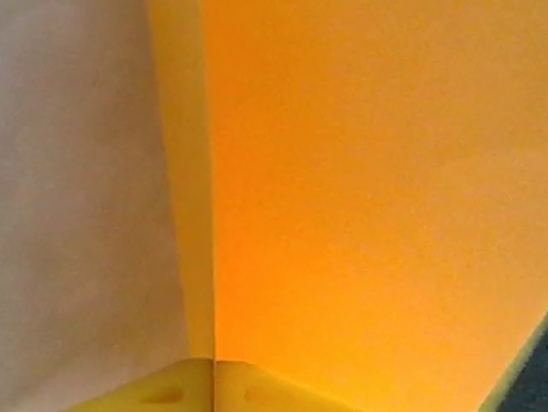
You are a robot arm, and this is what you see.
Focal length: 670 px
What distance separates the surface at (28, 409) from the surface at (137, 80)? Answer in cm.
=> around 5.1 centimetres
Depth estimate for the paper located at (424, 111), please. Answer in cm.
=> around 10.1 centimetres
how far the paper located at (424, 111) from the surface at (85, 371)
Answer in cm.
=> around 6.5 centimetres
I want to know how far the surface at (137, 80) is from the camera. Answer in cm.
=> around 10.1 centimetres
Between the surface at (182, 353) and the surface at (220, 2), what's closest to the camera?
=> the surface at (220, 2)
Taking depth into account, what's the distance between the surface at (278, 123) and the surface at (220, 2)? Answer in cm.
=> around 2.0 centimetres
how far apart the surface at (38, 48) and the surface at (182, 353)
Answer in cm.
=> around 6.3 centimetres
